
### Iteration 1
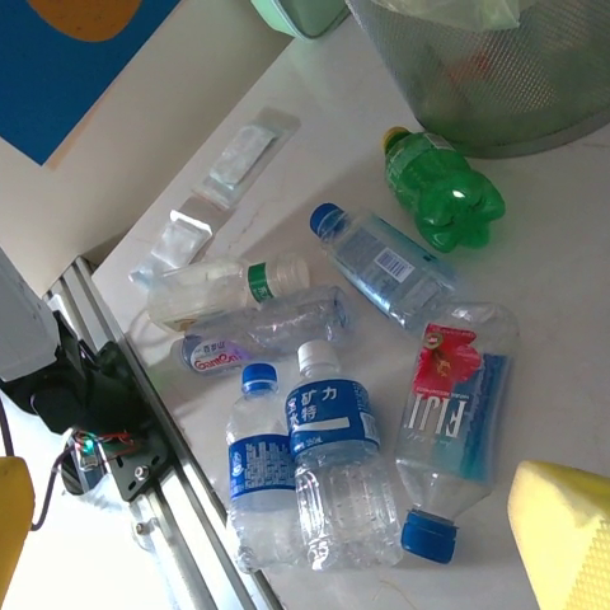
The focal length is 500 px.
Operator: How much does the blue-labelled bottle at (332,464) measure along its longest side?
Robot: 16.0 cm.

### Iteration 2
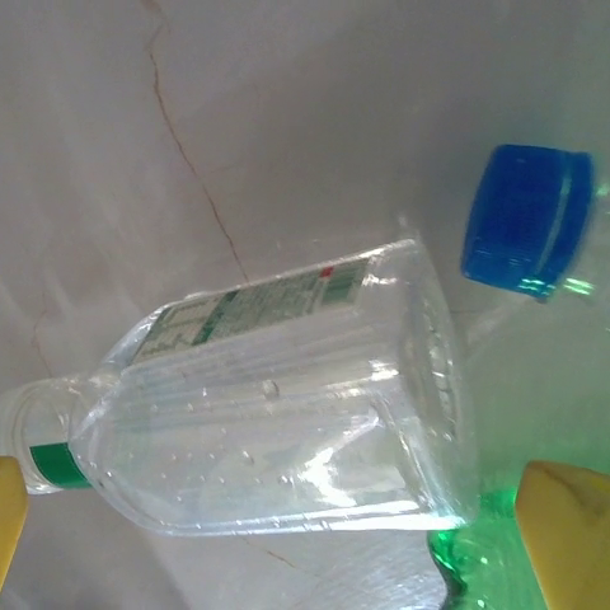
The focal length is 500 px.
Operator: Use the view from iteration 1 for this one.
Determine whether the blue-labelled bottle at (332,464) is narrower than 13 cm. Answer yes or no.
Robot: Yes.
